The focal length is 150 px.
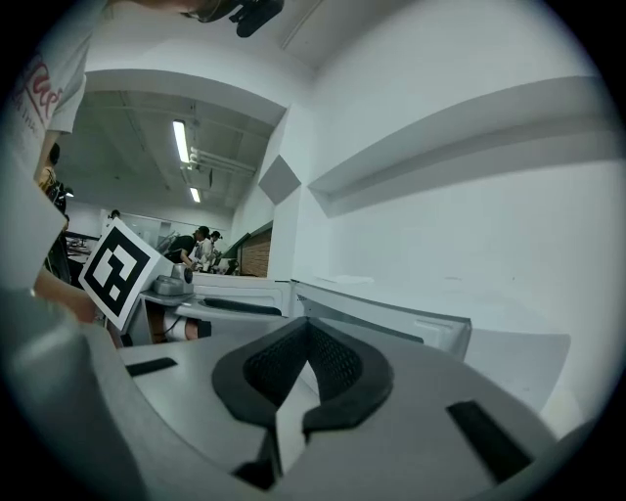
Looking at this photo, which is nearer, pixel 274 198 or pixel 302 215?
pixel 302 215

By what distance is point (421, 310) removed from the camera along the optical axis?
0.13 metres

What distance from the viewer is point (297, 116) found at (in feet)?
2.63

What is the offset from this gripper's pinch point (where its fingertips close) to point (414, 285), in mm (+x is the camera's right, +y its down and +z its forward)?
(351, 77, 319)

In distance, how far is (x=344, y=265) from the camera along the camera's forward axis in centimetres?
70.3

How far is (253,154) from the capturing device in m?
2.80

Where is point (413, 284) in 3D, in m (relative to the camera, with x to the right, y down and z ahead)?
(0.343, 0.128, 0.430)

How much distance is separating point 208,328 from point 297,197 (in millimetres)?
780

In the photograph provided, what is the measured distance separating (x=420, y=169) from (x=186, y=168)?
14.599 feet

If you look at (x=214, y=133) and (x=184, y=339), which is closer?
(x=184, y=339)

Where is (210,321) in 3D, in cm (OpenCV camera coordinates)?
(-7.7, 5.9, 9.5)

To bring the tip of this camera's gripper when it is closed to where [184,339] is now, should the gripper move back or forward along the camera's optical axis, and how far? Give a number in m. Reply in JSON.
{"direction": "back", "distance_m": 0.021}

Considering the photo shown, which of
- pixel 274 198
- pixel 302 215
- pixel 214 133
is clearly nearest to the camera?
pixel 302 215

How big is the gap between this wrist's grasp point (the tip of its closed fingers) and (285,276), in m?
0.70

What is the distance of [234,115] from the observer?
189.1 centimetres

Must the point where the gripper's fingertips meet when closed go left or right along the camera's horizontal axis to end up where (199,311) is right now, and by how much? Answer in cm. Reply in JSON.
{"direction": "left", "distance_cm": 7.8}

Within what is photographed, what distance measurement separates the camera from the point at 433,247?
39.0 centimetres

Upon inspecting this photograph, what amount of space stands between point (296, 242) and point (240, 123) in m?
2.72

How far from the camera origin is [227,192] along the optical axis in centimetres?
423.9

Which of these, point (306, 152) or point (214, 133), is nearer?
point (306, 152)

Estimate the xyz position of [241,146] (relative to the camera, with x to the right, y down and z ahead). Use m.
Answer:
(-1.421, -2.049, 2.559)

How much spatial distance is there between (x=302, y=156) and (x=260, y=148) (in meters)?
2.56

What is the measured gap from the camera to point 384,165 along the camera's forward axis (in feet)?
1.79

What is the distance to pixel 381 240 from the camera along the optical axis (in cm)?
55.3

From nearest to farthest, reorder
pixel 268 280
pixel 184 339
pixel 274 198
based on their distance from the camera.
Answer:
pixel 184 339, pixel 268 280, pixel 274 198

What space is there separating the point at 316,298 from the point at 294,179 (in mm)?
699

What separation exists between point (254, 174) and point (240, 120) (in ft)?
3.69
